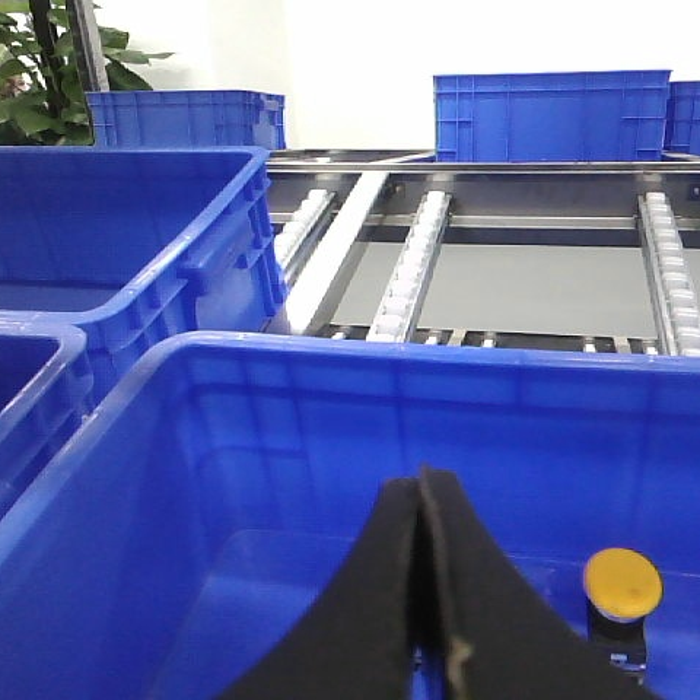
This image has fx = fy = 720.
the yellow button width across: 3.8 cm.
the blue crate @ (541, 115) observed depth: 138.4 cm.
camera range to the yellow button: 36.9 cm.
